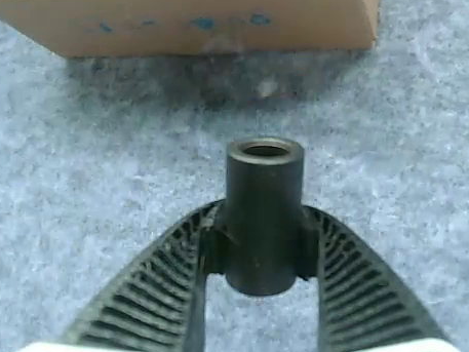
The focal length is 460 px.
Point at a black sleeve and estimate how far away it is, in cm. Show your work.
Position in the image: (263, 207)
Opposite edges: (256, 139), (269, 294)
Apparent size = √((269 - 256)² + (294 - 139)²) = 156 px
True size ≈ 3.7 cm
Distance from the camera = focal length · true size / apparent size = 460 · 3.7 / 156 = 10.9 cm
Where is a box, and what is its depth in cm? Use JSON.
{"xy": [188, 8], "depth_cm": 16.3}
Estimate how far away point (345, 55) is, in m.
0.18
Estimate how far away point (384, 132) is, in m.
0.17
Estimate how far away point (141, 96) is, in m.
0.20
